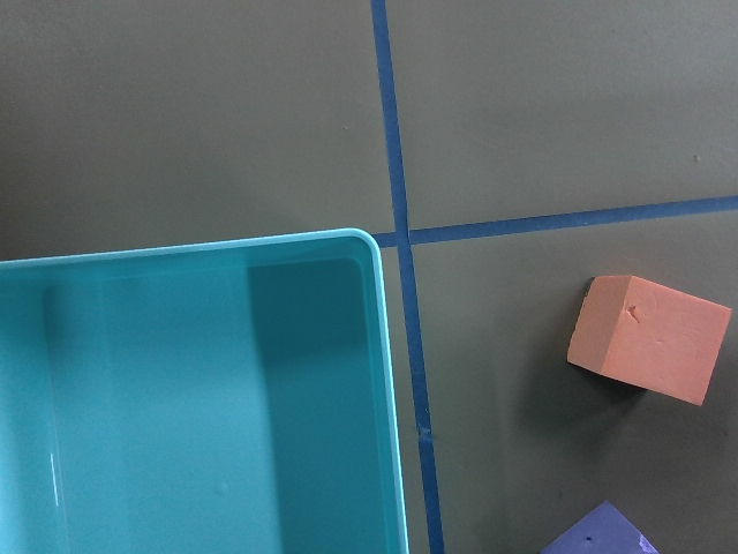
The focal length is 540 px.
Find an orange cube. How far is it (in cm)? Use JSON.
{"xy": [649, 335], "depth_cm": 31.2}
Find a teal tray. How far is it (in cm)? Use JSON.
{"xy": [198, 398], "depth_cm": 36.6}
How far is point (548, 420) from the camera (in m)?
0.370
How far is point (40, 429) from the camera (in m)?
0.360
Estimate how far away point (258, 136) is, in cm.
36.7
